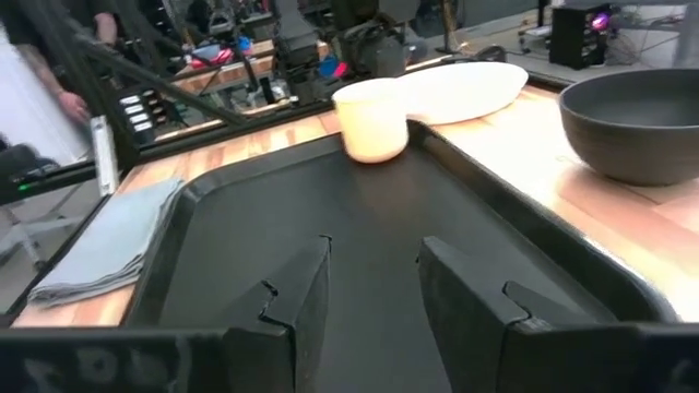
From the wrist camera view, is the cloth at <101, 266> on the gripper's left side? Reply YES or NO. YES
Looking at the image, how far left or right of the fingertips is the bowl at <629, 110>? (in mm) Maybe 282 millimetres right.
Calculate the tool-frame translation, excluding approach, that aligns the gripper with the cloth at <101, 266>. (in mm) Move the gripper 294 millimetres left and 163 millimetres down.
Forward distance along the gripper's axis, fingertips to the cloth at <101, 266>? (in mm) I'd say 254 millimetres.
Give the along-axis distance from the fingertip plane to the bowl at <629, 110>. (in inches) The bowl at <629, 110> is 11.0 inches ahead.
